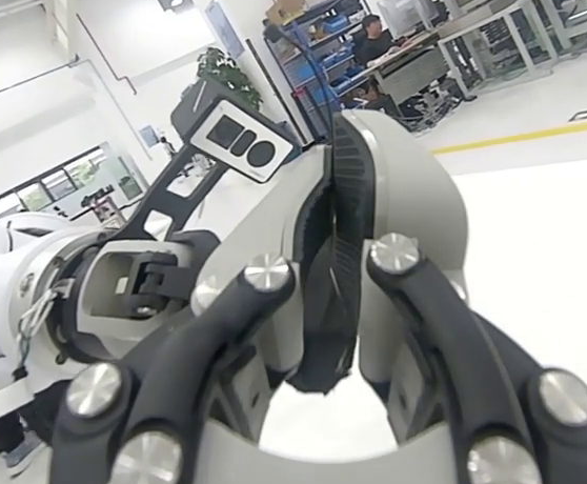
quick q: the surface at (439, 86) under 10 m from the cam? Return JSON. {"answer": true}
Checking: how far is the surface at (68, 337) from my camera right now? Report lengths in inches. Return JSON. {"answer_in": 9.7}
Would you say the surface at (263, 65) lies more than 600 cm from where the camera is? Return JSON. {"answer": false}
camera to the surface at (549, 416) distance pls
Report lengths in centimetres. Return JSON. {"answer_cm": 7.0}
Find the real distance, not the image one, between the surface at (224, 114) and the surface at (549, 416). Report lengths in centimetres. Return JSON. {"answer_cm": 21.0}
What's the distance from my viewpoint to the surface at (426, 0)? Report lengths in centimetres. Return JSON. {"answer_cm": 403.0}
